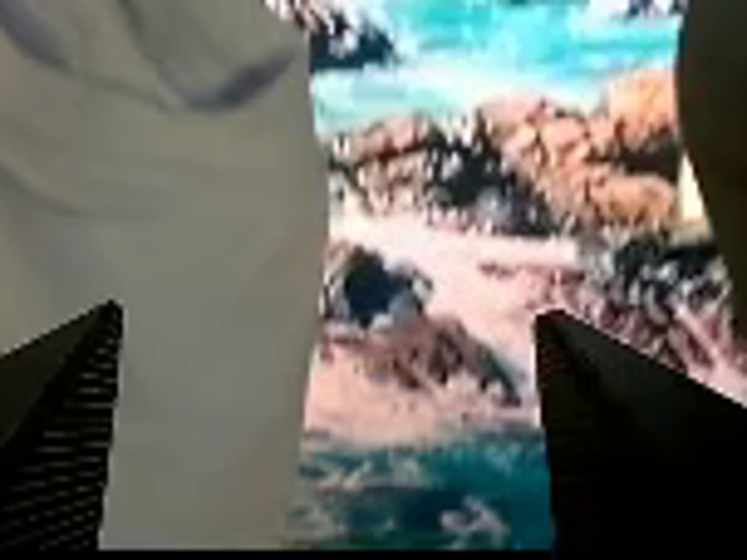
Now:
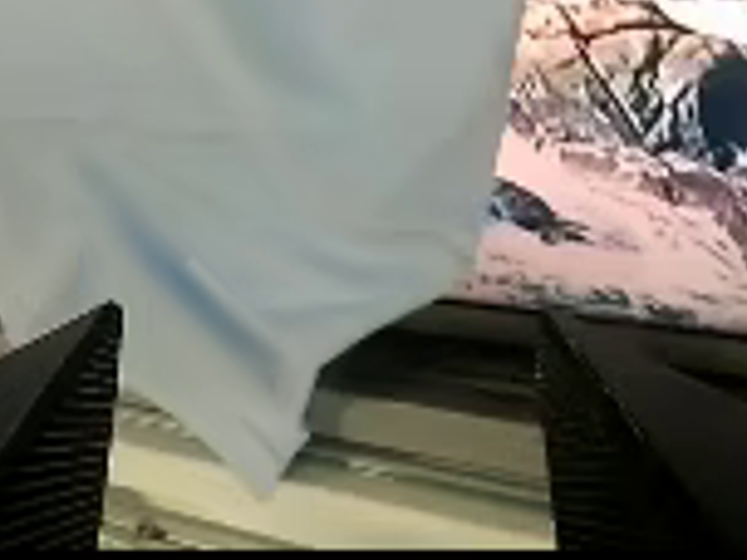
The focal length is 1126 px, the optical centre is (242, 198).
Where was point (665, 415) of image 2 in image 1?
on the gripper
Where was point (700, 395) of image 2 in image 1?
on the gripper
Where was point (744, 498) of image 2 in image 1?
on the gripper
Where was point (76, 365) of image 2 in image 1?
on the gripper
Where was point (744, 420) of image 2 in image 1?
on the gripper
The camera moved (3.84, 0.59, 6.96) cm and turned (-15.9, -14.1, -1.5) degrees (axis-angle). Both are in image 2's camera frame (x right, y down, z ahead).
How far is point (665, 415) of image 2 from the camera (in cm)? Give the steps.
In image 1: it moves with the camera, so can't triangulate
Depth ~ 13.6 cm
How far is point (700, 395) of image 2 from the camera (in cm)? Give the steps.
In image 1: it moves with the camera, so can't triangulate
Depth ~ 13.9 cm
